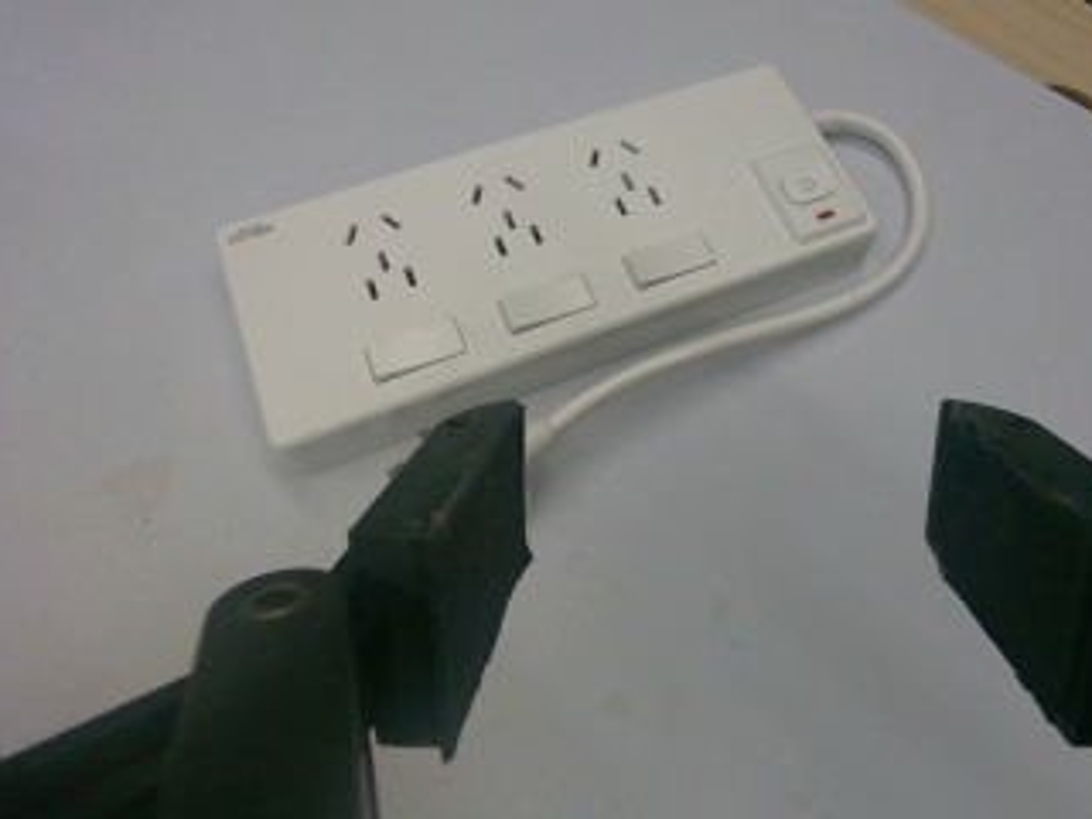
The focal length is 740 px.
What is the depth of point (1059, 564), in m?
0.07
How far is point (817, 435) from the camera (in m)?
0.26
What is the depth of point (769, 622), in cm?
23.1
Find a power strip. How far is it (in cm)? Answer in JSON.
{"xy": [472, 278], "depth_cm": 24.6}
